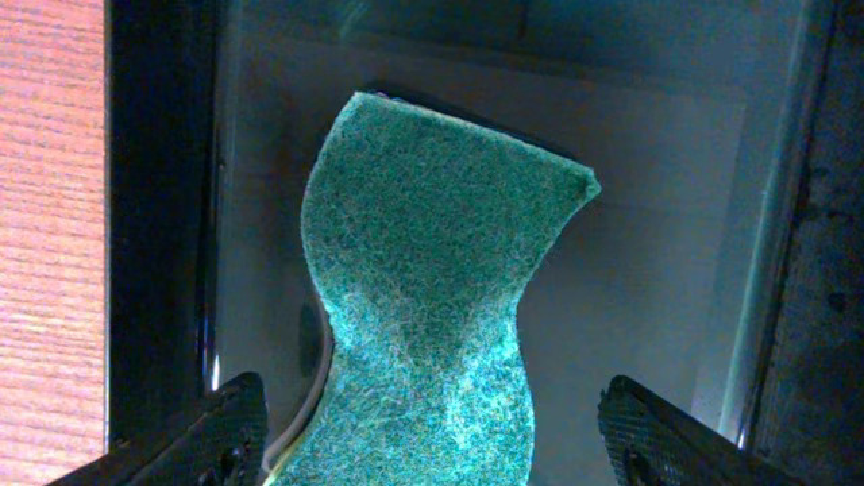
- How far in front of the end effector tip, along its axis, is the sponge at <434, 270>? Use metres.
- About 0.027 m.
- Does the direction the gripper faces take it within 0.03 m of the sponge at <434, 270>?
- Yes.
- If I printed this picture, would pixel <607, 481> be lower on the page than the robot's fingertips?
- Yes.
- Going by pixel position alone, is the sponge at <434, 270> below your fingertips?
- No.
